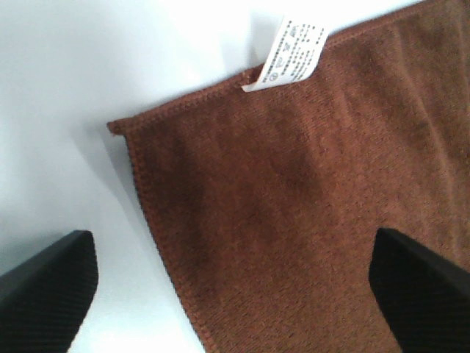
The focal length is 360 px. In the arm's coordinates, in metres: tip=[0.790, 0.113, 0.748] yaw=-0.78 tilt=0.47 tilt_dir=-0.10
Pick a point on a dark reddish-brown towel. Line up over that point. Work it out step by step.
Dark reddish-brown towel: pixel (268, 187)
Spot straight below the gripper: (210, 237)
Error right in the picture ≈ 0.026 m
Error up in the picture ≈ 0.018 m
Picture right, in the arm's axes = (cos(yaw), sin(yaw)) = (cos(-0.78), sin(-0.78)) = (0.711, -0.703)
Picture up, in the arm's axes = (-sin(yaw), cos(yaw)) = (0.703, 0.711)
Move = error right × picture right + error up × picture up = 0.026 × (0.711, -0.703) + 0.018 × (0.703, 0.711) = (0.031, -0.005) m
New position = tip + move = (0.790, 0.113) + (0.031, -0.005) = (0.821, 0.108) m
Length of the move = √(0.031² + (-0.005)²) = 0.031 m
Already lined up (within 0.02 m)? 0.031 ≥ 0.02, so no
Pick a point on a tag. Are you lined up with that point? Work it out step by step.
Tag: pixel (299, 42)
Spot straight below the gripper: (210, 237)
Error right in the picture ≈ 0.031 m
Error up in the picture ≈ 0.075 m
Picture right, in the arm's axes = (cos(yaw), sin(yaw)) = (cos(-0.78), sin(-0.78)) = (0.711, -0.703)
Picture up, in the arm's axes = (-sin(yaw), cos(yaw)) = (0.703, 0.711)
Move = error right × picture right + error up × picture up = 0.031 × (0.711, -0.703) + 0.075 × (0.703, 0.711) = (0.075, 0.032) m
New position = tip + move = (0.790, 0.113) + (0.075, 0.032) = (0.865, 0.145) m
Length of the move = √(0.075² + 0.032²) = 0.082 m
Lined up (within 0.02 m)? 0.082 ≥ 0.02, so no
